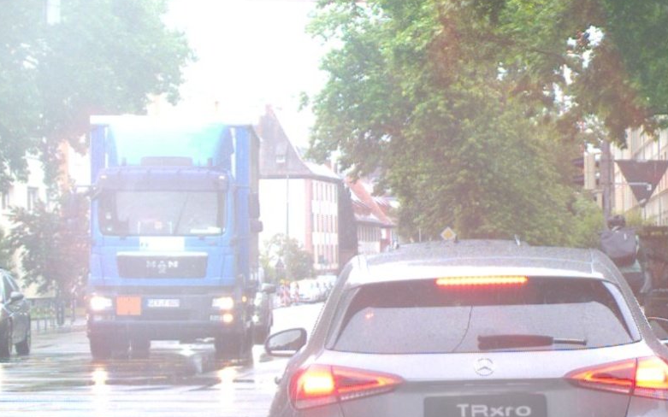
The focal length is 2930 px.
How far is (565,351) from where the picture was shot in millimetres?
11036

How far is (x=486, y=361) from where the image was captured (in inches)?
436

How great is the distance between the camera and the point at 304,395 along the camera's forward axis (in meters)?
11.1

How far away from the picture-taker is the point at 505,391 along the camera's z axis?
36.2 ft

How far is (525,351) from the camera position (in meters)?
11.1

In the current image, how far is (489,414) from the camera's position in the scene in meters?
11.1

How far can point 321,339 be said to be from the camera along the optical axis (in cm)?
1112
